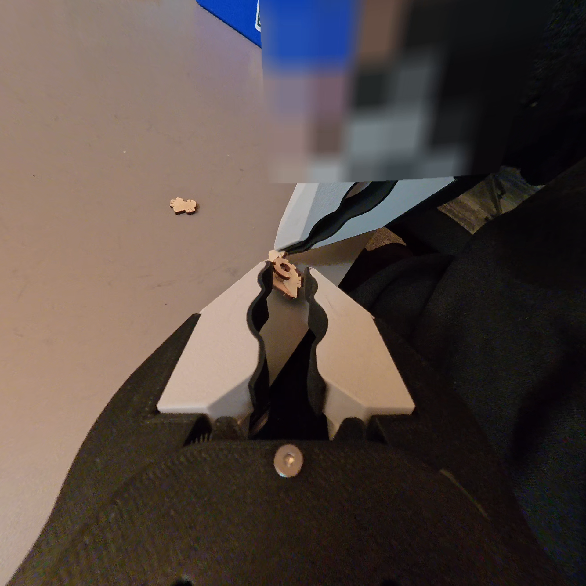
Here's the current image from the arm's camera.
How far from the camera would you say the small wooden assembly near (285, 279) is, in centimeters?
15.8 cm
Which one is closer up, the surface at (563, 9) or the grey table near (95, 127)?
The surface at (563, 9)
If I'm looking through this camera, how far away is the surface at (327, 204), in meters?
0.126 m
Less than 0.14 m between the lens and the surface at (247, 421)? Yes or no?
Yes
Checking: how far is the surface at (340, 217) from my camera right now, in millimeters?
141 mm
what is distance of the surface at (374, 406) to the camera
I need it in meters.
0.064 m
